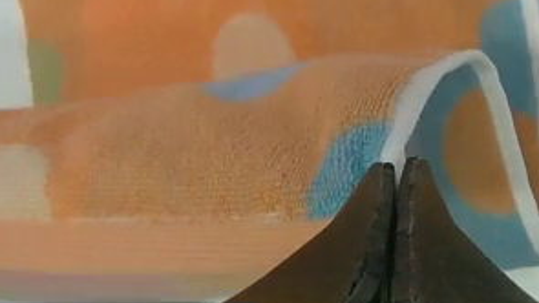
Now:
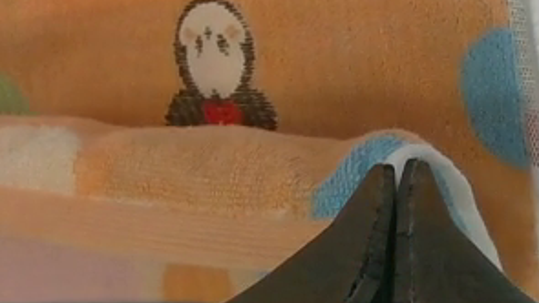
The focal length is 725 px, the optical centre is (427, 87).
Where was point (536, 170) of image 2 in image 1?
out of view
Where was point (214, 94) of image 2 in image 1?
out of view
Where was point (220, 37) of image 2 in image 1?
out of view
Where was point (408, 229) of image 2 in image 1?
on the gripper
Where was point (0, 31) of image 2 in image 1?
out of view
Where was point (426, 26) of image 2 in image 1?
out of view
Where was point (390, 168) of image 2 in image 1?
on the gripper
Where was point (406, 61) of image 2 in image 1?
out of view
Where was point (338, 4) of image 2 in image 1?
out of view
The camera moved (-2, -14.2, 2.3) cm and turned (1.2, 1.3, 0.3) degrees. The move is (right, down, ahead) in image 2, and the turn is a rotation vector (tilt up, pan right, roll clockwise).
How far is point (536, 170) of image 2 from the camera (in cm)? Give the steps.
Match in image 1: out of view, so can't triangulate
Estimated depth ≈ 24.1 cm
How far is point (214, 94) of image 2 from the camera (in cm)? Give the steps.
Match in image 1: out of view, so can't triangulate
Estimated depth ≈ 27.5 cm
